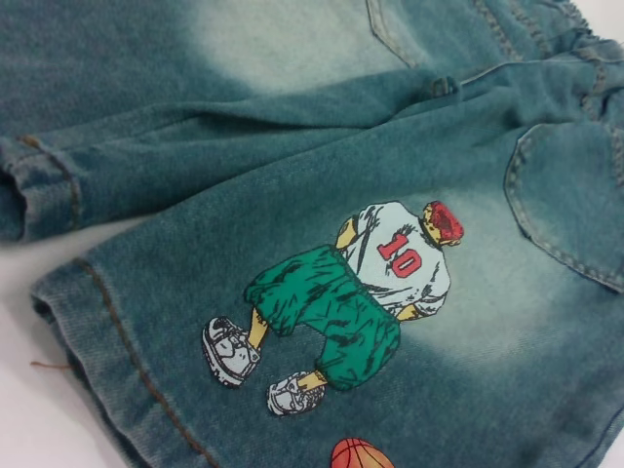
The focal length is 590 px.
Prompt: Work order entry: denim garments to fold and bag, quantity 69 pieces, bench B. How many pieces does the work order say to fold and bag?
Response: The work order says 69 pieces.

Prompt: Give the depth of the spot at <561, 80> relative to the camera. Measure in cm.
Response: Estimated at 41.1 cm.

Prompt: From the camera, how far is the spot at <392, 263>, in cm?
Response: Looks like 27.3 cm.

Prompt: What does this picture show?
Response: It shows a faded blue denim garment with a printed cartoon figure in sportswear, lying on a white surface.

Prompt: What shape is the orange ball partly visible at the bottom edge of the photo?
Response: The ball is round.

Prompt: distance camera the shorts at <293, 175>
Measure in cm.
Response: 23.8 cm from the camera.

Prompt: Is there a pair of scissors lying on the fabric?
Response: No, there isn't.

